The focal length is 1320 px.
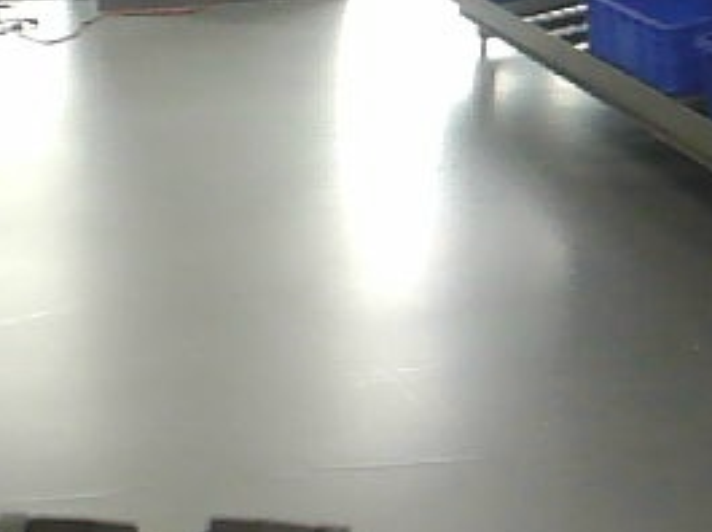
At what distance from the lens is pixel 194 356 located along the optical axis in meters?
2.16

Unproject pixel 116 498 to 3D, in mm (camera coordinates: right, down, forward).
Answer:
(-321, 317, 1777)

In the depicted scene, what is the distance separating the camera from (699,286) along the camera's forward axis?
8.090 ft

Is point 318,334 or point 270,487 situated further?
point 318,334

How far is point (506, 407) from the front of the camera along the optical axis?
81.81 inches

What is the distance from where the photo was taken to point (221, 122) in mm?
3210

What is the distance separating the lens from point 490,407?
6.805ft

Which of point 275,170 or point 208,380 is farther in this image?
point 275,170

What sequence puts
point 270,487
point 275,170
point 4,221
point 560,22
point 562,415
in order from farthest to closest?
point 560,22 > point 275,170 > point 4,221 > point 562,415 > point 270,487

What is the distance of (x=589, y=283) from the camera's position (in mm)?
2471

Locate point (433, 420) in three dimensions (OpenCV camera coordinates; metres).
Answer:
(0.115, 0.232, 2.030)

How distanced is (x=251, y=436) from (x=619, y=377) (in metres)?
0.60

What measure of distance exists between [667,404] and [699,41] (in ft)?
2.80

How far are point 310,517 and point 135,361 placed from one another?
486 millimetres

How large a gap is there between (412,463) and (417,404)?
164 millimetres

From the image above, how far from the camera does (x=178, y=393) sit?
2.04 m

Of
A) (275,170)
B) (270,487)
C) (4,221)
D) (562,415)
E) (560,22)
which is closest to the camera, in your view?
(270,487)

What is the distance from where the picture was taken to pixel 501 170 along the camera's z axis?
2943 mm

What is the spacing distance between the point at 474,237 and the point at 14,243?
0.88m

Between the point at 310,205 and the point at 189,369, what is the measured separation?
2.380 ft

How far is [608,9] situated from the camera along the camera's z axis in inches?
117.45

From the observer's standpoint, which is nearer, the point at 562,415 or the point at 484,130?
the point at 562,415

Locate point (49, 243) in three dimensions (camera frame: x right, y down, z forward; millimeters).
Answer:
(-588, -46, 2532)
